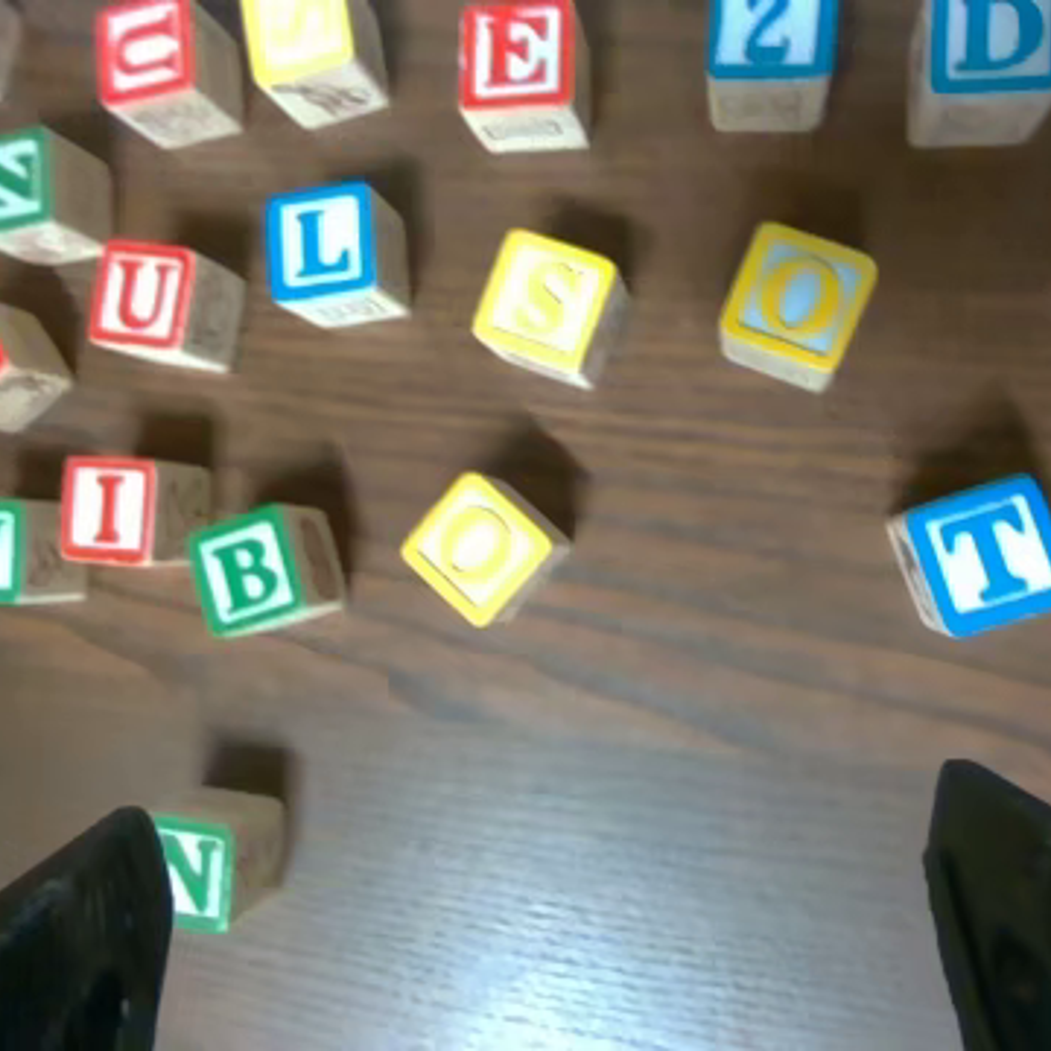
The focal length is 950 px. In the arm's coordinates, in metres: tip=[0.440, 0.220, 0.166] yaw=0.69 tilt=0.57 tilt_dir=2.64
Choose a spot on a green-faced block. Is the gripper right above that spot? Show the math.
Green-faced block: at (267, 559)
Spot straight below the gripper: (661, 706)
Error right in the image ~ -0.103 m
Error up in the image ~ 0.038 m
Image right, in the arm's axes = (cos(yaw), sin(yaw)) = (cos(0.69), sin(0.69)) = (0.771, 0.637)
Image up, in the arm's axes = (-sin(yaw), cos(yaw)) = (-0.637, 0.771)
Move = error right * image right + error up * image up = -0.103 * (0.771, 0.637) + 0.038 * (-0.637, 0.771) = (-0.104, -0.036) m
Goal = tip + move = (0.440, 0.220) + (-0.104, -0.036) = (0.336, 0.184) m
Length of the move = sqrt((-0.104)**2 + (-0.036)**2) = 0.110 m
Lined up (within 0.02 m)? 0.110 >= 0.02, so no
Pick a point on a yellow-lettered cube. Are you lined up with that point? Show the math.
Yellow-lettered cube: at (804, 278)
Spot straight below the gripper: (661, 706)
Error right in the image ~ 0.038 m
Error up in the image ~ 0.106 m
Image right, in the arm's axes = (cos(yaw), sin(yaw)) = (cos(0.69), sin(0.69)) = (0.771, 0.637)
Image up, in the arm's axes = (-sin(yaw), cos(yaw)) = (-0.637, 0.771)
Move = error right * image right + error up * image up = 0.038 * (0.771, 0.637) + 0.106 * (-0.637, 0.771) = (-0.038, 0.106) m
Goal = tip + move = (0.440, 0.220) + (-0.038, 0.106) = (0.402, 0.326) m
Length of the move = sqrt((-0.038)**2 + 0.106**2) = 0.113 m
Lined up (within 0.02 m)? 0.113 >= 0.02, so no
